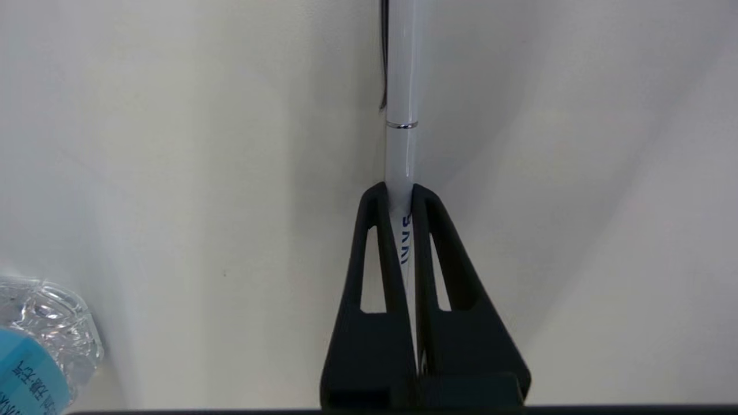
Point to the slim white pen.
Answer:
(400, 87)

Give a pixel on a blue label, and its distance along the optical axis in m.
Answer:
(35, 351), 0.136 m

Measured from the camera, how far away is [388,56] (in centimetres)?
10.4

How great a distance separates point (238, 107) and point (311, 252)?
57 mm

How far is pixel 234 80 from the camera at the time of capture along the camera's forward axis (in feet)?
0.36

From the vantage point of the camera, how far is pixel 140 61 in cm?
10.6

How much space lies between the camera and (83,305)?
0.513 feet

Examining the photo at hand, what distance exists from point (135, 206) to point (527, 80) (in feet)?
0.45

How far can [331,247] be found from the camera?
139 millimetres

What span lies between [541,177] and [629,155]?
0.03 metres

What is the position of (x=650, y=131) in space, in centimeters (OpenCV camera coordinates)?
(8.6, -2.5, 11.4)

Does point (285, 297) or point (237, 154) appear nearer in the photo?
point (237, 154)

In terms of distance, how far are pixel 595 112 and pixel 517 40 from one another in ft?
0.11

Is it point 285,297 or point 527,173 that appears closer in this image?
point 527,173

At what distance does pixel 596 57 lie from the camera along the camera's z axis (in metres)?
0.10

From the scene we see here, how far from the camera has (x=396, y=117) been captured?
11.1 cm

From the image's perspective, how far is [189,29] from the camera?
10.2 cm

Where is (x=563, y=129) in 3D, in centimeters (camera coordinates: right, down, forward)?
(5.9, -2.6, 11.5)
